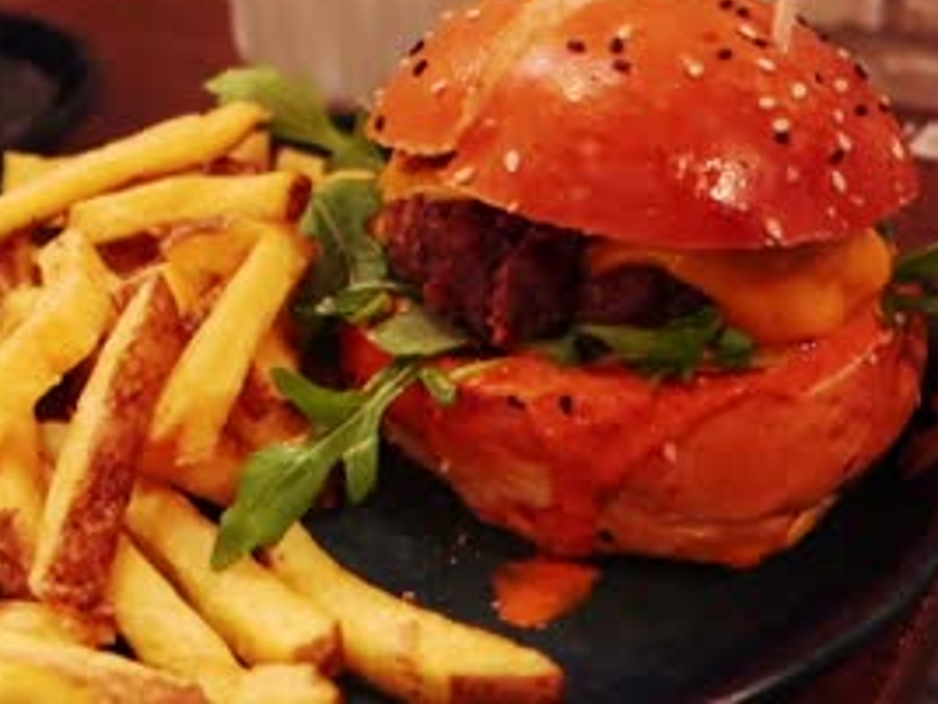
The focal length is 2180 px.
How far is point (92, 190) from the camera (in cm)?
46.7
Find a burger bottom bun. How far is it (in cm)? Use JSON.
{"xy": [670, 443], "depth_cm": 39.9}
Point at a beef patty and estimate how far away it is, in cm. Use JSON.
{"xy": [519, 274], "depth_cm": 41.1}
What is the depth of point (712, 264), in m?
0.406
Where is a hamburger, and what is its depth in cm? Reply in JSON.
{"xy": [645, 260], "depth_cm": 40.7}
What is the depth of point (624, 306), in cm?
40.7
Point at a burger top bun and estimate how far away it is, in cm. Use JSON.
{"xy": [649, 113], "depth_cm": 40.0}
